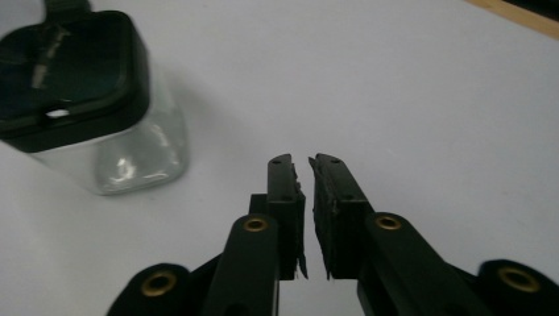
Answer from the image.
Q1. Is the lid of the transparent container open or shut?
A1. The lid appears to be shut.

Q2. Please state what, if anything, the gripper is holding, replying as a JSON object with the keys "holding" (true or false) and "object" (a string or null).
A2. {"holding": false, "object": null}

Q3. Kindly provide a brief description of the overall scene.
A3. The photograph shows a pale, plain surface viewed from above, with a black two-fingered gripper reaching in from the bottom edge. A clear container with a dark top is in the upper left, and a tan strip crosses the upper right corner.

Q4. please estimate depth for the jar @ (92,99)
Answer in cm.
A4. 14.0

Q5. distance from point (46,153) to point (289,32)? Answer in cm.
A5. 22.0

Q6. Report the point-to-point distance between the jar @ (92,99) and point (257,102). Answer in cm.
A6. 12.4

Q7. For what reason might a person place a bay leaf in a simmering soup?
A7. A bay leaf is added to give the soup a subtle herbal flavour.

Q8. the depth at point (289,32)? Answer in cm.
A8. 27.9

